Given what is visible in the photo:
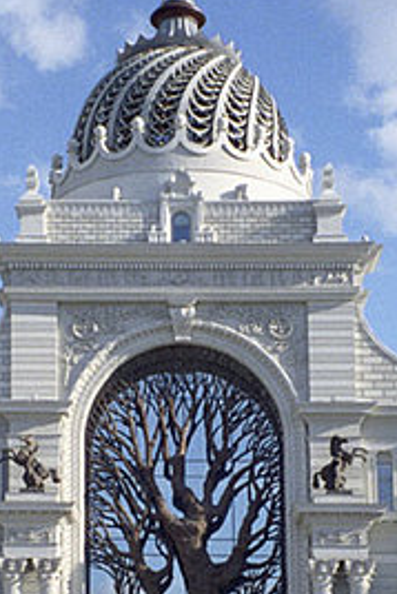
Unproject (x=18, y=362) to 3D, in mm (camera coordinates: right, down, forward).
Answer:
(-6712, 2442, 53477)

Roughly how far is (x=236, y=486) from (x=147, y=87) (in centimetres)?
1999

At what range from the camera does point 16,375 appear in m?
53.3

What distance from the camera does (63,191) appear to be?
64846 mm

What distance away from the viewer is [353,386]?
5347cm

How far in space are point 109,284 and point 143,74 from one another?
47.5 feet

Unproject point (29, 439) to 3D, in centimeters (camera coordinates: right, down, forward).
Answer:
(-610, 517, 5156)

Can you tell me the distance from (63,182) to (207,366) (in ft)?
46.1

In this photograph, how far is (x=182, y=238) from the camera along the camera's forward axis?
55.9 metres

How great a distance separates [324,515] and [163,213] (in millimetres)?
13484

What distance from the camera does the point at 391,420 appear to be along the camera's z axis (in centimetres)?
5354

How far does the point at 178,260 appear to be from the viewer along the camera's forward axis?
5466 centimetres

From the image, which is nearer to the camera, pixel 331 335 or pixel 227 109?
pixel 331 335

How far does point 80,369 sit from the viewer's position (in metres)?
53.5

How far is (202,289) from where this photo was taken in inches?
2142

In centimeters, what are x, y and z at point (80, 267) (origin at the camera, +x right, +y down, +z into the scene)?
(-446, -113, 5463)

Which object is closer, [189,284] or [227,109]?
[189,284]

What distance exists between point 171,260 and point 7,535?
40.1ft

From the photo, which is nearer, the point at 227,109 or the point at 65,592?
the point at 65,592

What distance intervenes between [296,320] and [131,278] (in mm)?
6447

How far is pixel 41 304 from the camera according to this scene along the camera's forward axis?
54167mm
